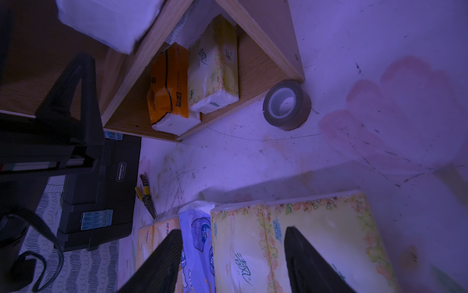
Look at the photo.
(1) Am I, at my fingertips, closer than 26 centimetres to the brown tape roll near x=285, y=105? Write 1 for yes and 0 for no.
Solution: 1
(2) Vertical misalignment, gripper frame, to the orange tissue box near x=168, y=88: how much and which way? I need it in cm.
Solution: 3.7 centimetres up
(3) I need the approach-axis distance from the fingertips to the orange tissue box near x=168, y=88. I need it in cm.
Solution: 25.1 centimetres
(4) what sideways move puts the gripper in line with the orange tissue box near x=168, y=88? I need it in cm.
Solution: 12.0 centimetres left
